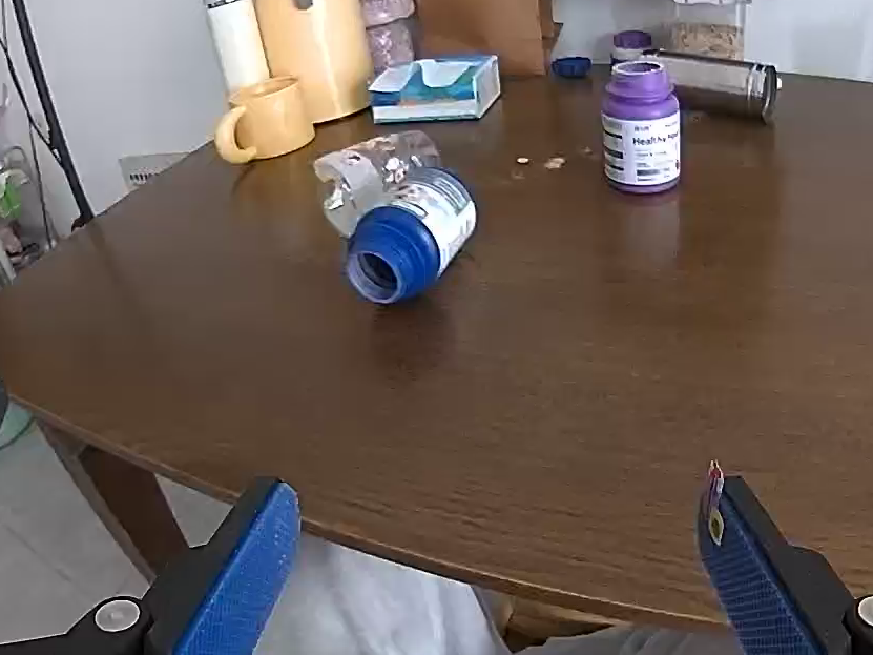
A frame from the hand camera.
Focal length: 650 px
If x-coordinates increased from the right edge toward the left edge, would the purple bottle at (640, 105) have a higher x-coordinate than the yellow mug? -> no
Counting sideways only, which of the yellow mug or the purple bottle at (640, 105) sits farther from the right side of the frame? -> the yellow mug
